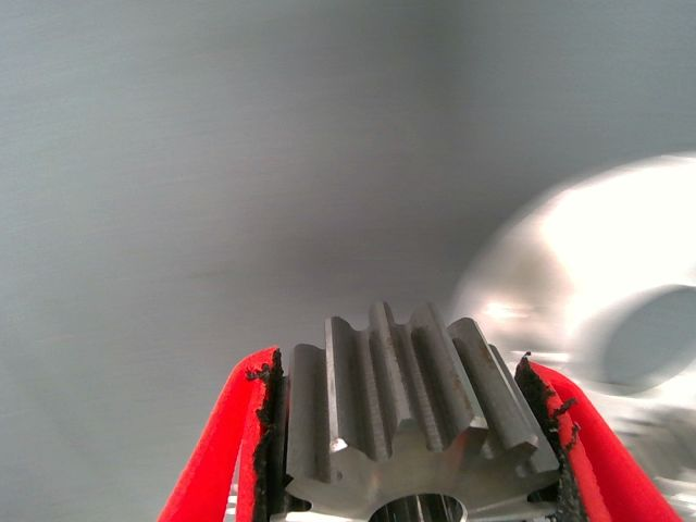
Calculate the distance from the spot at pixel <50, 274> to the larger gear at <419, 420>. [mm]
148 mm
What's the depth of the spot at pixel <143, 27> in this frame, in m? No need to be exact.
0.12 m
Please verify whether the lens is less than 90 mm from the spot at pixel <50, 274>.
No
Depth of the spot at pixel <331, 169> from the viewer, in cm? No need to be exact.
14 cm
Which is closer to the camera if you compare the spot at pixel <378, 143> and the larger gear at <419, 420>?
The larger gear at <419, 420>
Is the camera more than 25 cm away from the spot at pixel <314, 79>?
No
